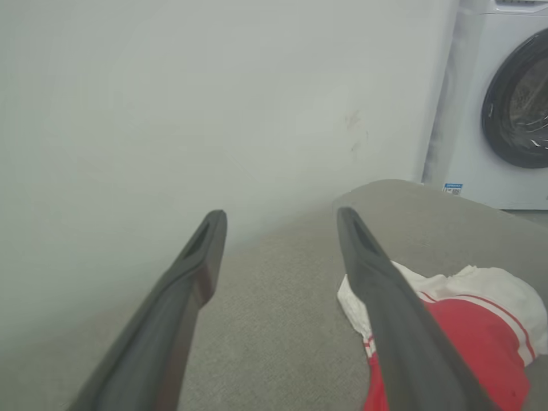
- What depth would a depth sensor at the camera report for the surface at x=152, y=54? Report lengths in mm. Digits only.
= 426
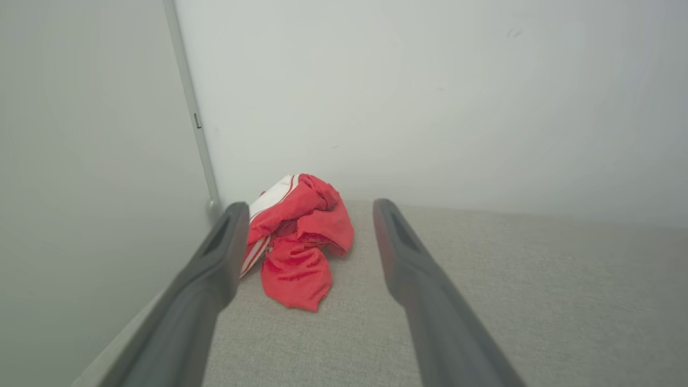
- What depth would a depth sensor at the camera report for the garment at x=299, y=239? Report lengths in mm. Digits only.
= 349
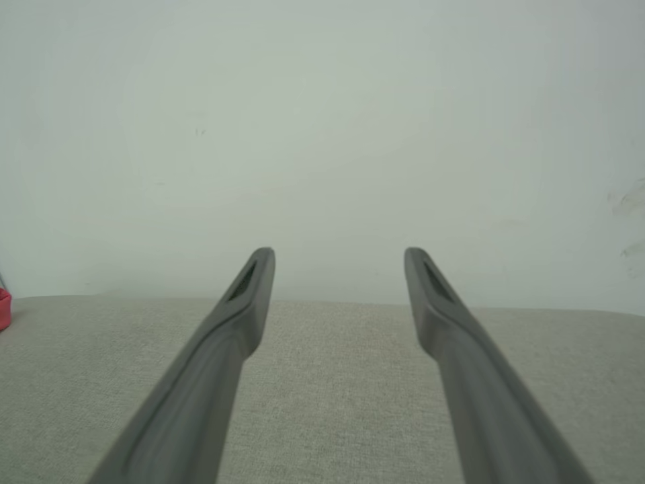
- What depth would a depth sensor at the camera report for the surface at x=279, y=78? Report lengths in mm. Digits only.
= 540
